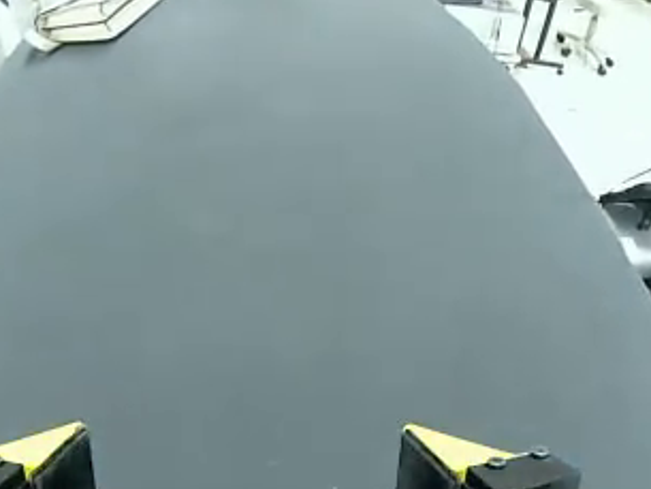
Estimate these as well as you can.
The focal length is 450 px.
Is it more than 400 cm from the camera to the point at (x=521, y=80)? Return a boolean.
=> false
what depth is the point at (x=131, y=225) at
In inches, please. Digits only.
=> 13.1
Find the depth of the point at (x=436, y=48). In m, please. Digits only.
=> 0.558
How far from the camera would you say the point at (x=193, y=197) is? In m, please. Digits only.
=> 0.357
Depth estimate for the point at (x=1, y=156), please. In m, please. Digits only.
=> 0.383
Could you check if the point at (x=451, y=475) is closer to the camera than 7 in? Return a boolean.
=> true
